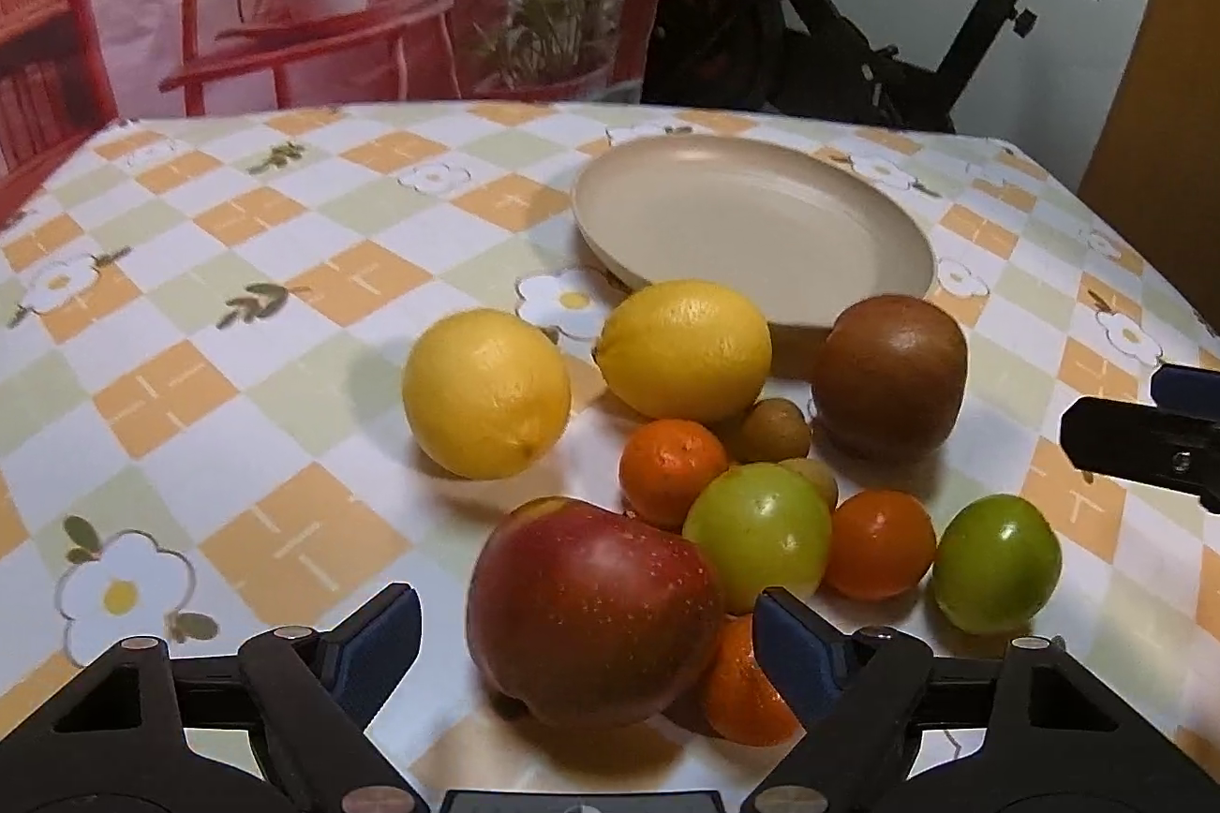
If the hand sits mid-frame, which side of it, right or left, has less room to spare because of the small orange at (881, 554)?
right
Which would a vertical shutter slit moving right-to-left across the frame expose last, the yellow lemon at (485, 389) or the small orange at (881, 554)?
the yellow lemon
